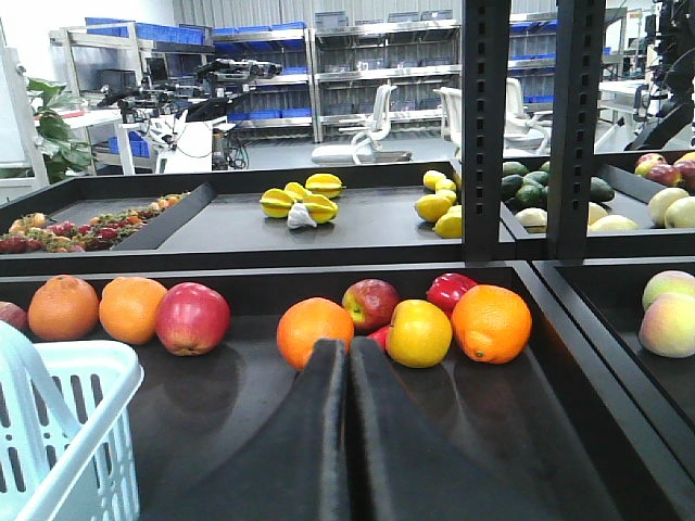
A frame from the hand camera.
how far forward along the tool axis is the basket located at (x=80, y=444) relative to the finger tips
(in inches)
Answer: Roughly 6.2 in
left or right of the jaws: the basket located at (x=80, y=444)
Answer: Left
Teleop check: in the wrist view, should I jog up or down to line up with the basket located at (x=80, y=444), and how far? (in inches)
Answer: 6.1 in down
